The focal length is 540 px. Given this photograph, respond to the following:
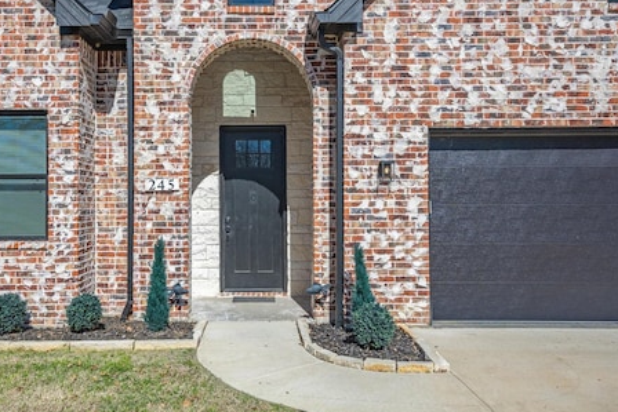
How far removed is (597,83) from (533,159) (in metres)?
1.17

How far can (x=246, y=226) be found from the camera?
28.5 ft

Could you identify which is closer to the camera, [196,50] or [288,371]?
[288,371]

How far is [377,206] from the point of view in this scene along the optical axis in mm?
6924

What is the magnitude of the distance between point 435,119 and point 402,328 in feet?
8.61

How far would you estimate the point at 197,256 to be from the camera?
8.54m

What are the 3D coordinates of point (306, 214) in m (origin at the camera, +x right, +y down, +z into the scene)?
(-0.04, 0.13, 8.54)

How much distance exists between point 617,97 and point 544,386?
3891mm

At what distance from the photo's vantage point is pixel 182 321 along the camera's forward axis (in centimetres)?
705

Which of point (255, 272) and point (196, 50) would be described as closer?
point (196, 50)

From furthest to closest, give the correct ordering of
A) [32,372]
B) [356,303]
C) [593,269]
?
[593,269] → [356,303] → [32,372]

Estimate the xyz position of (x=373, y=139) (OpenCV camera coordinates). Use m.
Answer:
(0.79, -0.83, 6.91)

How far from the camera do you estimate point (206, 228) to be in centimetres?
854

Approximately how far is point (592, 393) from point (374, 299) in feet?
7.14

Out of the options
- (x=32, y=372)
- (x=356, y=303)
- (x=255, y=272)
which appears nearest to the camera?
(x=32, y=372)

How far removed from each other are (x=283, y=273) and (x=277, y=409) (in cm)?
426

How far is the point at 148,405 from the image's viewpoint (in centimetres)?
448

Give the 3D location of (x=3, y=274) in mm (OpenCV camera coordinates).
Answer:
(-3842, 872, 6549)

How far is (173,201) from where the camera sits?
7.05 m

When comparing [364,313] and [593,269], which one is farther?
[593,269]

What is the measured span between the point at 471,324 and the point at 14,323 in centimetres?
563

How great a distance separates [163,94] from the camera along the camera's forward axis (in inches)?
275

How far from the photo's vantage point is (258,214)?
868cm
